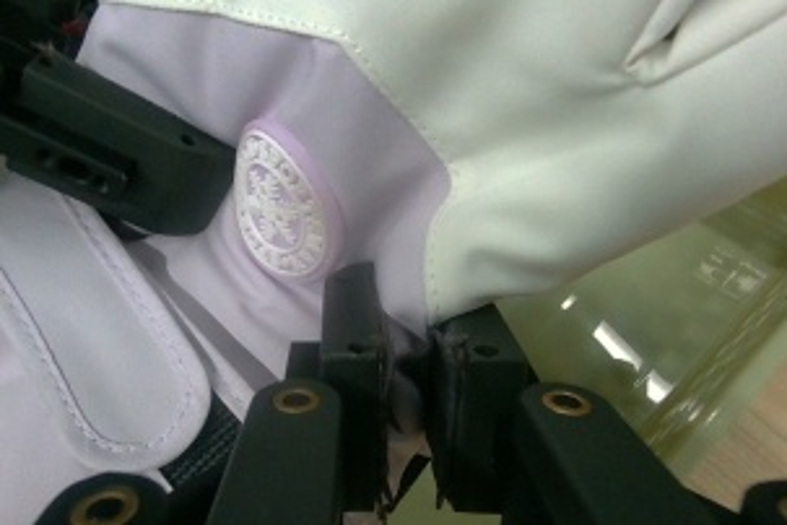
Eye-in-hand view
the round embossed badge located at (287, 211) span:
2.6 cm.
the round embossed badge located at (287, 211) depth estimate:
9.0 cm.
